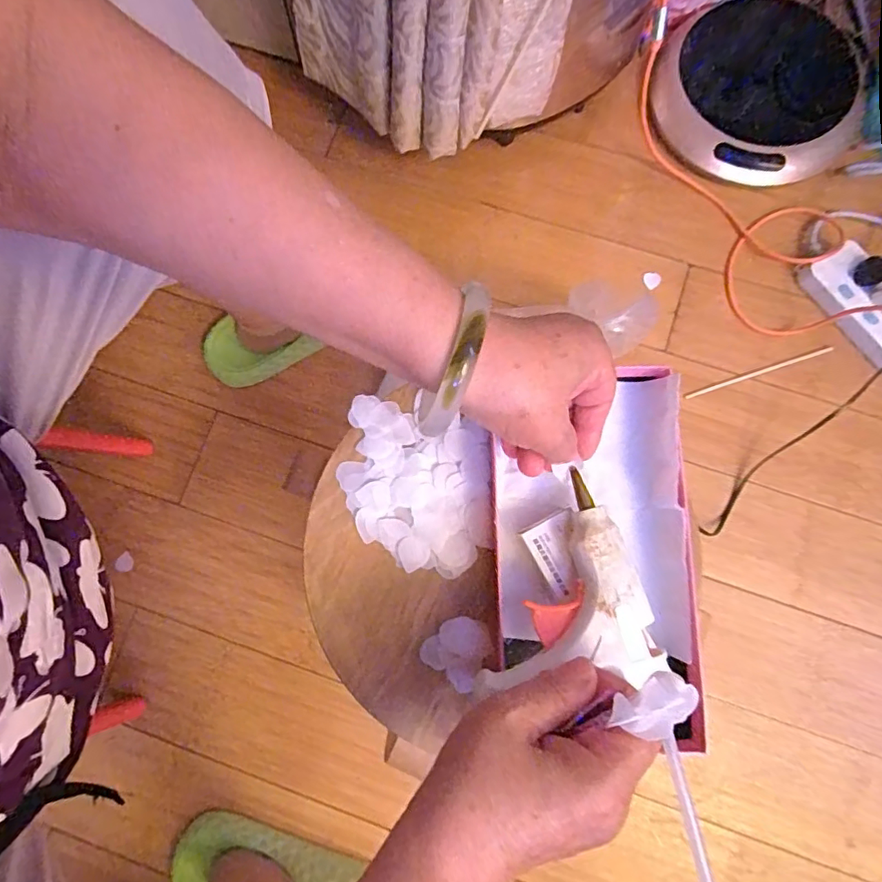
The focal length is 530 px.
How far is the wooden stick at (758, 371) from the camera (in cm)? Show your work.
Edge pixels: (683, 397), (832, 349)
Real size ≈ 19.6 cm
Size in pixels = √((832 − 683)² + (397 − 349)²) = 157 px
Distance from the camera = focal length × real size / size in pixels = 530 × 19.6 / 157 = 66.2 cm
